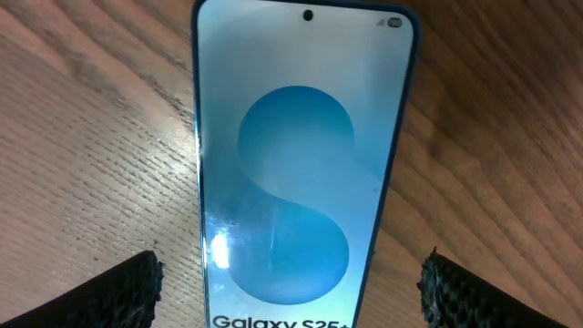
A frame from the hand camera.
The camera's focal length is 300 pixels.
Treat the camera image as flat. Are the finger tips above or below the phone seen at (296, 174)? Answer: Below.
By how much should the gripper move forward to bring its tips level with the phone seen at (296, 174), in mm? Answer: 31 mm.
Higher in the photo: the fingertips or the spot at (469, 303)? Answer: The fingertips.
